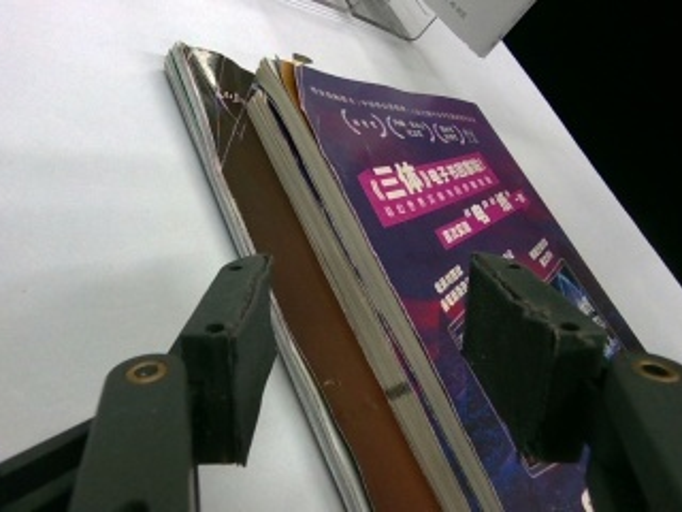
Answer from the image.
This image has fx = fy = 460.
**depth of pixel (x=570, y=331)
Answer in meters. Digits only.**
0.072

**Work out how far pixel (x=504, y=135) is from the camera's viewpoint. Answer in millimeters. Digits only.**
375

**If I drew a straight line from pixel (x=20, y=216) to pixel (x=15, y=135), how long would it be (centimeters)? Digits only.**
2.8

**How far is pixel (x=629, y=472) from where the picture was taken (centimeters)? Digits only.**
6.2

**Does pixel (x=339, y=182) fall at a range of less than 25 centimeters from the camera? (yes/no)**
Yes

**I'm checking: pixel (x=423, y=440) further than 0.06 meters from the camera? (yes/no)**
Yes

